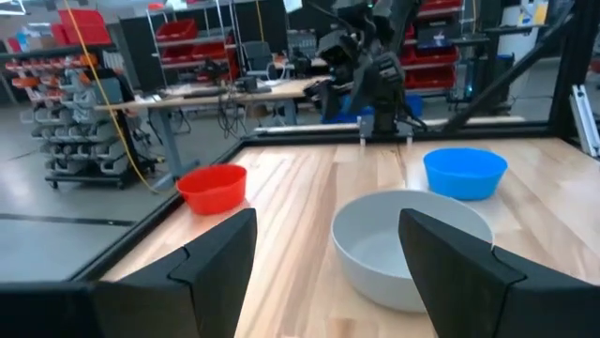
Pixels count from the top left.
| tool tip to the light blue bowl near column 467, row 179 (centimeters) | 41.7 |
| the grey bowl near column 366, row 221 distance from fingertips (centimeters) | 28.3 |
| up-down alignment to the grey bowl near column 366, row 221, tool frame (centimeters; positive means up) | -13.2 |
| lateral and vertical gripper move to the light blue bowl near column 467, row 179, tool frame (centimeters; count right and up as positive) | (23.6, -11.0) |
